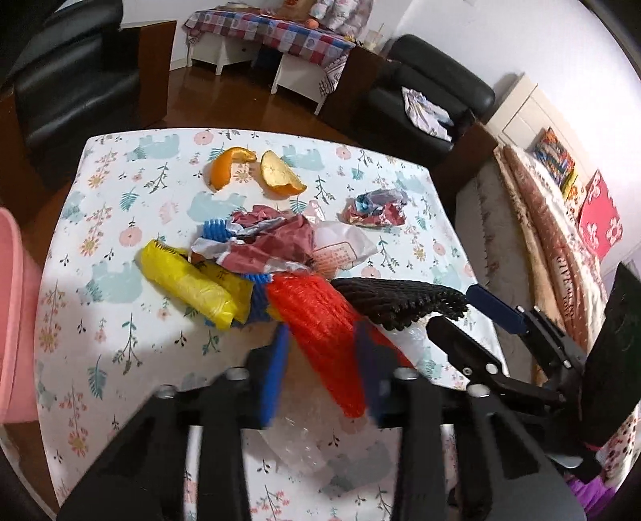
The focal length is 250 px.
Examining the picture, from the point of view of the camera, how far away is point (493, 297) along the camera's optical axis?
0.508ft

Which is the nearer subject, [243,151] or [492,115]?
[243,151]

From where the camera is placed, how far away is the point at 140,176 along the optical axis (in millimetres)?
192

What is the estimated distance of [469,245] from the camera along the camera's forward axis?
0.882m

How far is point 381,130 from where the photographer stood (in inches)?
45.87

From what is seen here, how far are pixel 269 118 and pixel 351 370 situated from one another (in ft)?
4.611

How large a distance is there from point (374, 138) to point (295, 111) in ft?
1.709

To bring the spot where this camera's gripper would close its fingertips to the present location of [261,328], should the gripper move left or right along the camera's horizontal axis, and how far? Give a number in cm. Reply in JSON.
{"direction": "left", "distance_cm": 4.5}

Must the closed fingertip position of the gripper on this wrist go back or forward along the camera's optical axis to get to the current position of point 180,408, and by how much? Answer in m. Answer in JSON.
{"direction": "back", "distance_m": 0.071}

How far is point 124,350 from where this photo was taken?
0.417 feet

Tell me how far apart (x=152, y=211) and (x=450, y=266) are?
34.9 cm

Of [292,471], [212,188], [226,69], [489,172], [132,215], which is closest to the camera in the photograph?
[292,471]

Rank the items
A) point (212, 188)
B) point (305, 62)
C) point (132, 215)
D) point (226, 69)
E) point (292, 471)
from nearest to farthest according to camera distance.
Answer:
point (292, 471) < point (132, 215) < point (212, 188) < point (305, 62) < point (226, 69)

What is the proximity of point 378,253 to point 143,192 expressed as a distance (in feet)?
0.830

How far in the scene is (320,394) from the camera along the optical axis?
0.167 m

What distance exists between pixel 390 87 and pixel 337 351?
5.144 feet

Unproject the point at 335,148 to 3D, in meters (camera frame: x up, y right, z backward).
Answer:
(0.158, 0.020, -0.310)

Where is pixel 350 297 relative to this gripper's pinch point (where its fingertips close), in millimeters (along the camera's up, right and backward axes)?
(14, 18, -21)

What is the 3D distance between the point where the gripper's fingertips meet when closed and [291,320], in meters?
0.019

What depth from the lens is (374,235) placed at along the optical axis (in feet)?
0.885

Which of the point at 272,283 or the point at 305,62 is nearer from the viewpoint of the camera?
the point at 272,283

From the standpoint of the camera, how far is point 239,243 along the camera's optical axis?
131 mm

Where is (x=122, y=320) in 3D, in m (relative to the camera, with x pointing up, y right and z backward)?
(-0.042, -0.149, -0.136)

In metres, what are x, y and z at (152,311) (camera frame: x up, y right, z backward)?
(-0.035, -0.126, -0.150)

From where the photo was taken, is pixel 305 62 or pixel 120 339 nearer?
pixel 120 339

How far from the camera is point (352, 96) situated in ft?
3.619

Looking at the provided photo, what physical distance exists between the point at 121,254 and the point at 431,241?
0.349m
